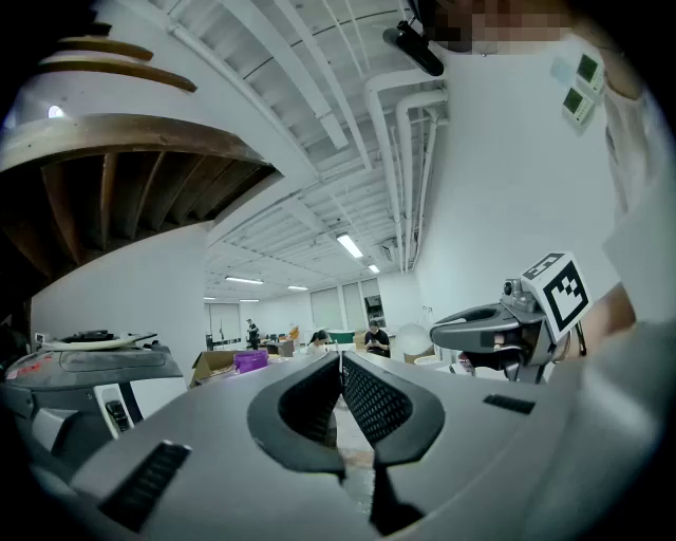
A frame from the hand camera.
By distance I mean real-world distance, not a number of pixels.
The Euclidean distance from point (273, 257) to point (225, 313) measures 3.0 m.
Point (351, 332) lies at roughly 5.2 m from the camera.
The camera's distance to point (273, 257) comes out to 3.4 m.
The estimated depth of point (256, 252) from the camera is 3.0 m.
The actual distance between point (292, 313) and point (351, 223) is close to 4.0 m.
